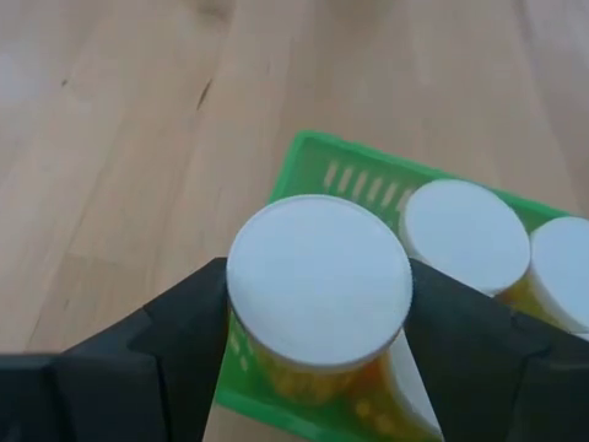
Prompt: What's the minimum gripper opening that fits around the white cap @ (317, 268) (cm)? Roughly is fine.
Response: 4 centimetres

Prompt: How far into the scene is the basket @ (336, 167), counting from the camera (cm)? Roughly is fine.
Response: 18 centimetres

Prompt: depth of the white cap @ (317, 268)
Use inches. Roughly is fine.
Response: 4 inches

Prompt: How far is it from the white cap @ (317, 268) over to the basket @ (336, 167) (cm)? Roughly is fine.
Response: 9 centimetres

